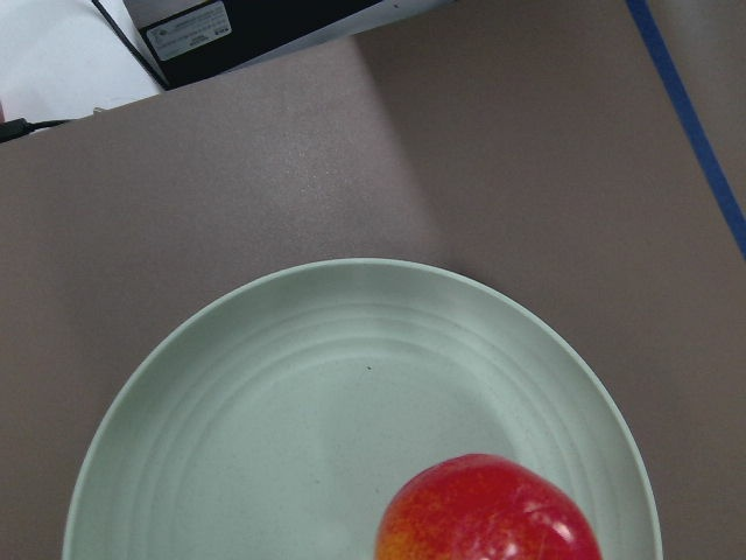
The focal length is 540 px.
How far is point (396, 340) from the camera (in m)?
0.248
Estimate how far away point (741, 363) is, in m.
0.261
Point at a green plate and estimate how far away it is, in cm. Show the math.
Location: (291, 408)
Opposite edges: (110, 409), (617, 409)
Span in the image = 617 - 110 = 507 px
Real span ≈ 20.6 cm
Depth = focal length × real span / span in the image = 540 × 20.6 / 507 = 21.9 cm
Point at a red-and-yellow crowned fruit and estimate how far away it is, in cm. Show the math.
Location: (490, 513)
Opposite edges: (388, 506), (577, 506)
Span in the image = 577 - 388 = 189 px
Real span ≈ 6.4 cm
Depth = focal length × real span / span in the image = 540 × 6.4 / 189 = 18.3 cm
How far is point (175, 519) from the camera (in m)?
0.225
